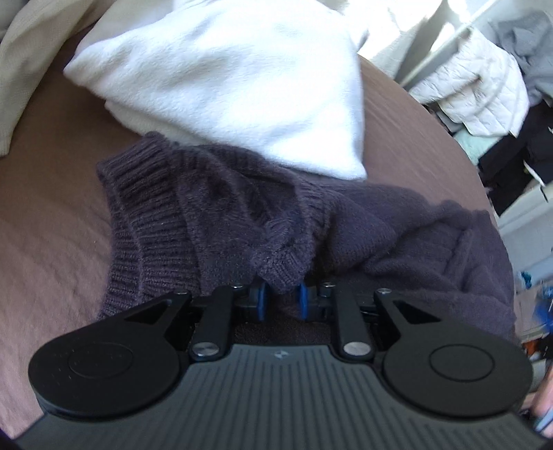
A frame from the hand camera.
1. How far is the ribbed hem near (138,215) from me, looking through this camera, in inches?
Its depth is about 5.1 in.
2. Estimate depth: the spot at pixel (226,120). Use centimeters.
The camera is 16.5 cm from the spot at pixel (226,120).
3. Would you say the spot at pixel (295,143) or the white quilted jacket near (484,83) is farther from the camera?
The white quilted jacket near (484,83) sits farther back.
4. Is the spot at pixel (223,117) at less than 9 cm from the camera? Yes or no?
no
